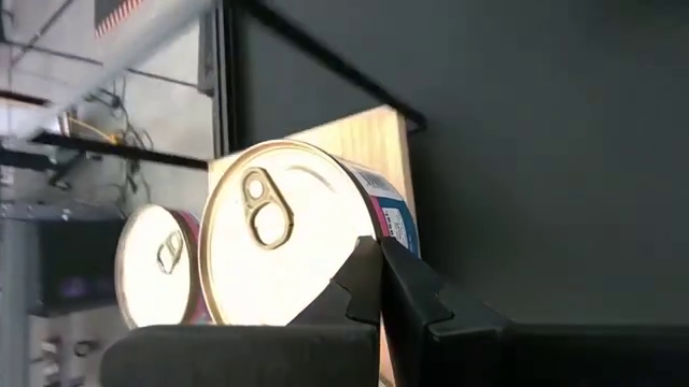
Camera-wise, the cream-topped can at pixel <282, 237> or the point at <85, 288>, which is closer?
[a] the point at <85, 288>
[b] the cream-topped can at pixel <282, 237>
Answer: b
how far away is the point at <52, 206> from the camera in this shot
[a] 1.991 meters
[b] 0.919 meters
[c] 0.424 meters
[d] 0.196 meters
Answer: a
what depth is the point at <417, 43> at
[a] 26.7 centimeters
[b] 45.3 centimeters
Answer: a
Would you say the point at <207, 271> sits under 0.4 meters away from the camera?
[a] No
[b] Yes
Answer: b
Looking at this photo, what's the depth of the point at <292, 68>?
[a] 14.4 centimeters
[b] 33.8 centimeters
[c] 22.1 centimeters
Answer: b
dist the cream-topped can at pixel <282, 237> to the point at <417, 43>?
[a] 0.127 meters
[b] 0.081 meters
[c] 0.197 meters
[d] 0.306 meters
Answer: c
